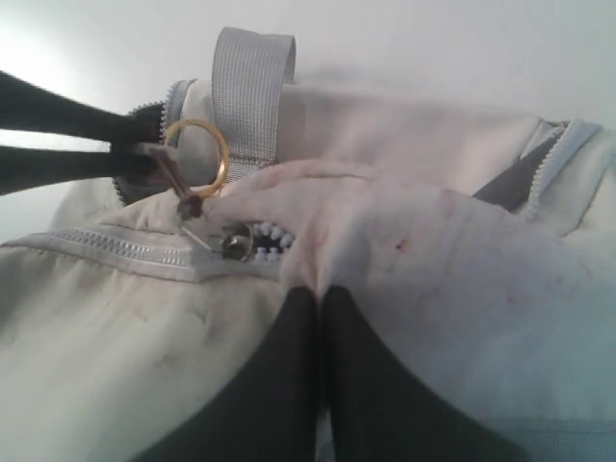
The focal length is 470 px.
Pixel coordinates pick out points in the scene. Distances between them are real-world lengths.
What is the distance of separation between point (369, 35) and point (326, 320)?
0.753 feet

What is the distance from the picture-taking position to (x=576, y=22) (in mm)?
240

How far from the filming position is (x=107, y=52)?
0.38m

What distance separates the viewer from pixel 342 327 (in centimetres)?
9.5

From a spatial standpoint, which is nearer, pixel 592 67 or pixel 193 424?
pixel 193 424

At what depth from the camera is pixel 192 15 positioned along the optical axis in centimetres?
34.9

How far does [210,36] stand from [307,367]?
0.30 metres

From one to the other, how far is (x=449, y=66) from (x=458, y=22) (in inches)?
1.05

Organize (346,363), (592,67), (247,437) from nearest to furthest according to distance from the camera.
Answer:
(247,437) → (346,363) → (592,67)

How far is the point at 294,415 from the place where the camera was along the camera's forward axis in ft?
0.23

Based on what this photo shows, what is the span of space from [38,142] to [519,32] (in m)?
0.35

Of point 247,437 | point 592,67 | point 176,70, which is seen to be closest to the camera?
point 247,437

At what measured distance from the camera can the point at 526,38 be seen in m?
0.25

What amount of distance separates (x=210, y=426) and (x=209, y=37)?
0.32 meters

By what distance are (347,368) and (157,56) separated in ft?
1.08

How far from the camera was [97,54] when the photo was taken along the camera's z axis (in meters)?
0.38

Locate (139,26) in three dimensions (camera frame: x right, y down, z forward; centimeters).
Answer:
(-12.9, -14.2, 36.8)

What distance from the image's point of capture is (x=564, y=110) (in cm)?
23.2

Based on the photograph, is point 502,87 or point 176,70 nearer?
point 502,87

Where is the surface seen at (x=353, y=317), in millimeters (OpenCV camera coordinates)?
(10, 22, 100)

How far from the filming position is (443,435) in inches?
2.36

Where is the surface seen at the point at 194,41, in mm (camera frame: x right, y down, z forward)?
(-80, -121, 342)
